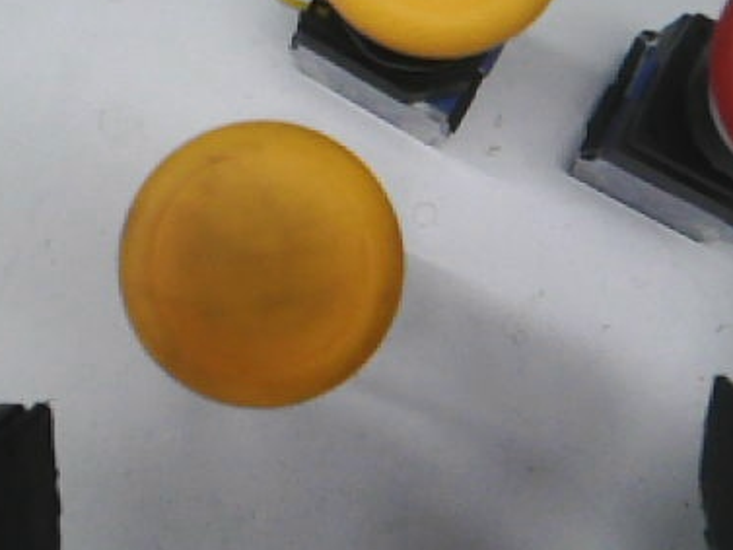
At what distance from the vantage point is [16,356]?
0.198 m

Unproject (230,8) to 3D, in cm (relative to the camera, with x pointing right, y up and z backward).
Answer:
(-2.9, 5.7, -20.3)

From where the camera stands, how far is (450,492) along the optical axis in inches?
7.94

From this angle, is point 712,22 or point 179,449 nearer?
point 712,22

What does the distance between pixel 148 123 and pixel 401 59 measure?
6.7 cm

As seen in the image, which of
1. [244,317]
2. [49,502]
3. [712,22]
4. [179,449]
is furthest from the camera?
[179,449]

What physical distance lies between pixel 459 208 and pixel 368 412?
0.156ft

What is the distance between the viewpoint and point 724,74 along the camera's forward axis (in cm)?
13.2

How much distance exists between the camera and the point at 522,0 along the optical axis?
0.131m

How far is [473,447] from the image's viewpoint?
0.664ft

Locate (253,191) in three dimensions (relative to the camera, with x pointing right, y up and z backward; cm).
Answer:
(-1.5, 1.1, -12.8)

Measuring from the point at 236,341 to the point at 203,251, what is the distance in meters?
0.013

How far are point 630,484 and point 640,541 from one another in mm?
12

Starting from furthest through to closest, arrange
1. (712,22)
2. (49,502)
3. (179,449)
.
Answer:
(179,449), (712,22), (49,502)

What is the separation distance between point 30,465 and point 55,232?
0.109m

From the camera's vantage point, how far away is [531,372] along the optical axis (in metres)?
0.204

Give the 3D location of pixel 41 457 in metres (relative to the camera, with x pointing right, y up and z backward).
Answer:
(-0.034, -0.019, -0.101)

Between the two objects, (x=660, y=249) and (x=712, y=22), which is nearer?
(x=712, y=22)

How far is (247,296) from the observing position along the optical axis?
12.8 cm

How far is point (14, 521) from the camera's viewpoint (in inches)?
3.72

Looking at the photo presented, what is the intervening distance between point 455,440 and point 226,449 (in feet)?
0.158

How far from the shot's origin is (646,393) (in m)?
0.204

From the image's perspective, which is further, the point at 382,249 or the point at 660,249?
the point at 660,249
